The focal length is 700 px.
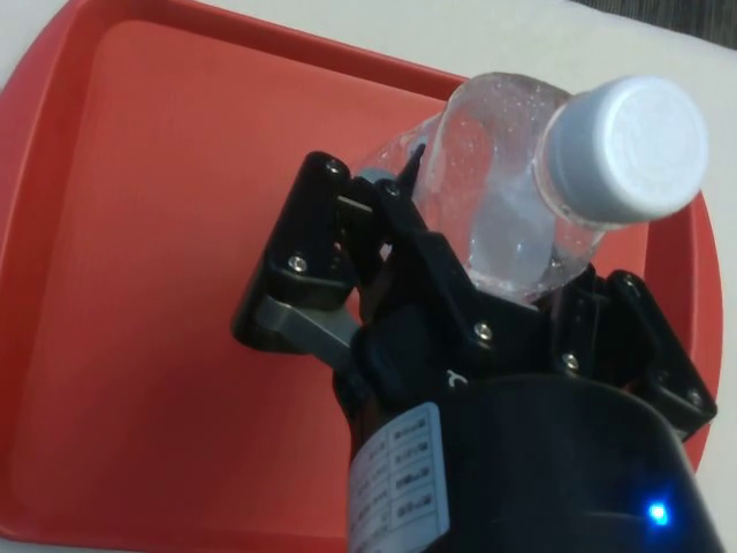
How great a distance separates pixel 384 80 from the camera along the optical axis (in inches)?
15.05

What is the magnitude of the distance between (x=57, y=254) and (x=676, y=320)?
330mm

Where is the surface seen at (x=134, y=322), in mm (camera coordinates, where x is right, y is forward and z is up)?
(-113, 336, -16)

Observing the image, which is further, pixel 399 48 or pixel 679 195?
pixel 399 48

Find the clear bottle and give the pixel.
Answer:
[495, 197]

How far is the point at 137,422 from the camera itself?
1.092 ft

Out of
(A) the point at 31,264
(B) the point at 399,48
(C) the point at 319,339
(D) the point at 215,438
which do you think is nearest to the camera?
(C) the point at 319,339

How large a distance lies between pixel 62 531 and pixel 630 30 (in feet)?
1.38

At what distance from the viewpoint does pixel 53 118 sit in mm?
321

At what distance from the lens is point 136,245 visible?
0.34 m

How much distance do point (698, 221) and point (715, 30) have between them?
121.0 centimetres

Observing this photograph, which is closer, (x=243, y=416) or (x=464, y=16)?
(x=243, y=416)

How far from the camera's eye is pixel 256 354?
0.35 meters

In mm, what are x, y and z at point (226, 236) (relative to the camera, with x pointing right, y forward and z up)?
(-72, 353, 26)

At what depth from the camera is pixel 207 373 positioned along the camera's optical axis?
1.129ft

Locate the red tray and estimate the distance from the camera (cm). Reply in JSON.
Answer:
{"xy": [150, 252], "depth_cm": 34.1}

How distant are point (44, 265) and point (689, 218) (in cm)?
34.6

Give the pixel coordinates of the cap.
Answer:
(625,148)

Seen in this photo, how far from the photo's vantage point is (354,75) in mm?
379

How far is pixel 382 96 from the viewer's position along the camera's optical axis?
38.4 centimetres
